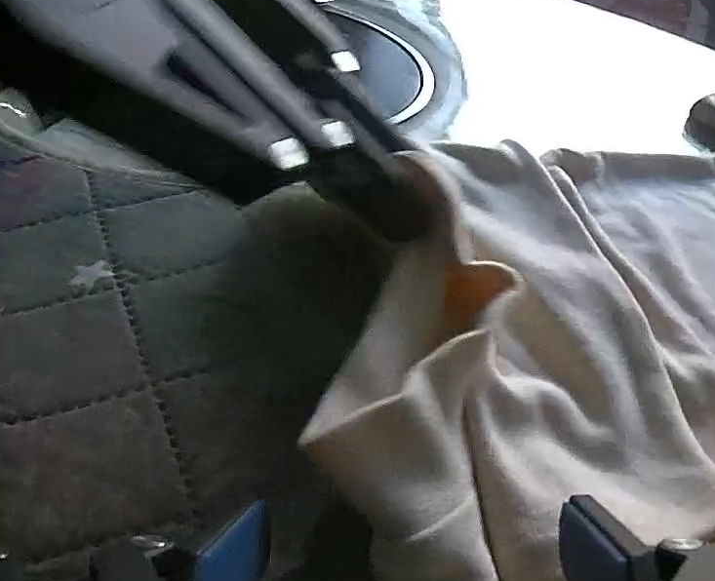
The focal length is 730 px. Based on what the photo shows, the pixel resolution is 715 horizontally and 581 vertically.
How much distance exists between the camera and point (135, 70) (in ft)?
0.428

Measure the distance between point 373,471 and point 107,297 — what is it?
138 millimetres

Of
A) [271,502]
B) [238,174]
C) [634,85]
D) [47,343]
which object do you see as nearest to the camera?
[238,174]

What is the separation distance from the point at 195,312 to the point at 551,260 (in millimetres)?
131

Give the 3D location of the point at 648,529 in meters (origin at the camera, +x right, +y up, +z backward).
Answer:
(0.080, -0.066, -0.180)

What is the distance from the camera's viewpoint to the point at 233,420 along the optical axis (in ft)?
0.707

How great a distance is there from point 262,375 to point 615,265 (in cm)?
15.2

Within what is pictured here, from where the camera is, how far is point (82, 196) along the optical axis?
0.292 metres

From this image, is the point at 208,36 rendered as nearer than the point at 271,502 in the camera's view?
Yes

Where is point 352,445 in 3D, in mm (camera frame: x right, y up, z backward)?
(-1, -34, -155)

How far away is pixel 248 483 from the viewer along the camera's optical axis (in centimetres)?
19.9

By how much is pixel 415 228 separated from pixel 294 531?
9.5 centimetres

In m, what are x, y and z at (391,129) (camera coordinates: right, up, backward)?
(0.010, 0.048, -0.213)

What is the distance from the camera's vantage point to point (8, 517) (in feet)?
0.577

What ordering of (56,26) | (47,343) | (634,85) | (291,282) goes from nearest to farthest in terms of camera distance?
(56,26) < (47,343) < (291,282) < (634,85)

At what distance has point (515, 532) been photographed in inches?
6.50

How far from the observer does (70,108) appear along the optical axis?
131 mm

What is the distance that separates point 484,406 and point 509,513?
0.035m

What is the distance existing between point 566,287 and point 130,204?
0.586 feet

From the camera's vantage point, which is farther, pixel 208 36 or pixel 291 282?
pixel 291 282

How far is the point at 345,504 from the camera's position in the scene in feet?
0.649

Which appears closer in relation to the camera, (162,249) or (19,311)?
(19,311)

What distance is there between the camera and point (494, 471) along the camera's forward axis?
0.179 metres
